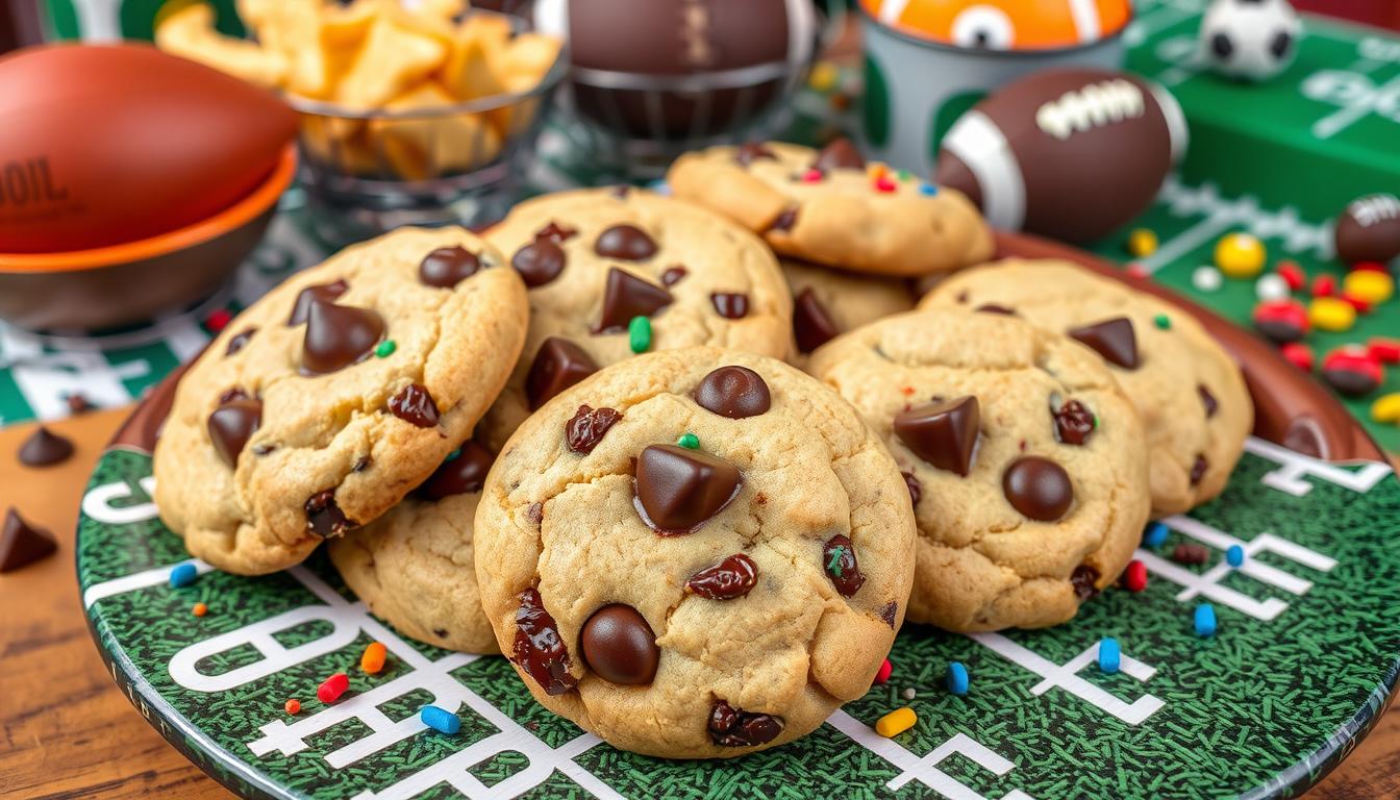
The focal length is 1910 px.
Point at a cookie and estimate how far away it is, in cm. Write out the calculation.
Pixel: (695, 553)
Opposite edges: (476, 553), (913, 549)
Size in the image = sqrt((913 - 476)**2 + (553 - 549)**2) = 437 px
Actual size ~ 7.8 cm
Distance from the camera = focal length * actual size / size in the image = 1910 * 7.8 / 437 = 34.1 cm
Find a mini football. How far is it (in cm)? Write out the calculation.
Pixel: (1065, 153)
Opposite edges: (935, 175), (1184, 133)
Size in the image = sqrt((1184 - 935)**2 + (175 - 133)**2) = 253 px
Actual size ~ 6.9 cm
Distance from the camera = focal length * actual size / size in the image = 1910 * 6.9 / 253 = 52.1 cm
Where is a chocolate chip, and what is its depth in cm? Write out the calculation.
Pixel: (541, 646)
Opposite edges: (522, 592), (557, 694)
Size in the image = sqrt((557 - 522)**2 + (694 - 592)**2) = 108 px
Actual size ~ 1.9 cm
Distance from the camera = focal length * actual size / size in the image = 1910 * 1.9 / 108 = 33.6 cm
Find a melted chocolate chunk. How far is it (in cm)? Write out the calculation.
Pixel: (682, 488)
Opposite edges: (635, 491), (741, 482)
Size in the image = sqrt((741 - 635)**2 + (491 - 482)**2) = 106 px
Actual size ~ 1.8 cm
Distance from the camera = focal length * actual size / size in the image = 1910 * 1.8 / 106 = 32.4 cm
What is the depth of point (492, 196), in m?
0.550
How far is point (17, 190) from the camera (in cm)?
44.3
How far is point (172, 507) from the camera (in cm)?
38.5
